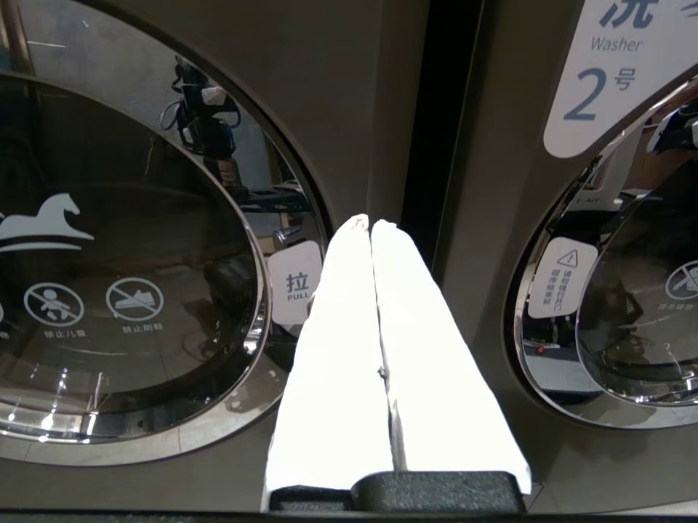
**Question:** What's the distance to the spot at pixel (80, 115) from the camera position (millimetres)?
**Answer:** 351

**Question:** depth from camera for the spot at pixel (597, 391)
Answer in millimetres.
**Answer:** 605

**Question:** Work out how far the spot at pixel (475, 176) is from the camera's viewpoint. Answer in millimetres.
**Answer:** 438

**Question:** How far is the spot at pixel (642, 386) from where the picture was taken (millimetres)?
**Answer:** 627

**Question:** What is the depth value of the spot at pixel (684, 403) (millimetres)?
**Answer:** 647

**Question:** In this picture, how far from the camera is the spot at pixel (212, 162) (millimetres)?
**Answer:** 381

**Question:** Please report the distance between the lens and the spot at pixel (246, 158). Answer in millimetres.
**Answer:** 382

